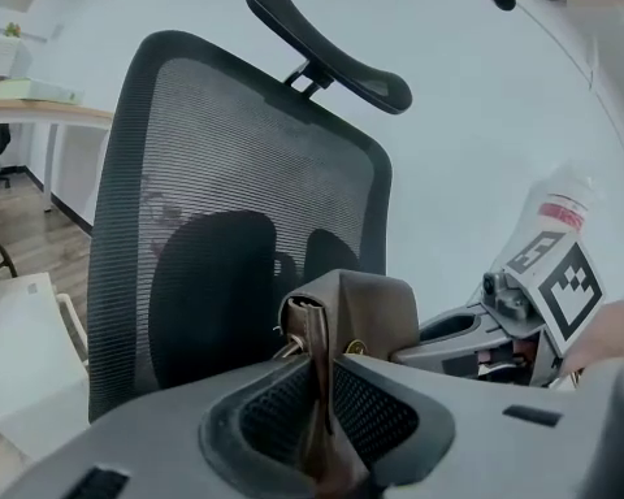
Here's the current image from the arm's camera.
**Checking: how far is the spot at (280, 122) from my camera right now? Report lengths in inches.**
Depth: 11.0 inches.

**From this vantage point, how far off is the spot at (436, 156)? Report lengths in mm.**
Estimated at 574 millimetres.

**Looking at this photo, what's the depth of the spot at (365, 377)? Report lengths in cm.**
7.7 centimetres or so.

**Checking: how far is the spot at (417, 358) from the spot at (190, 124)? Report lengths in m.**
About 0.330 metres.

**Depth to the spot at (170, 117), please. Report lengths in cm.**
It's roughly 17.3 centimetres from the lens.

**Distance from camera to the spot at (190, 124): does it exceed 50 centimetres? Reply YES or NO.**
NO

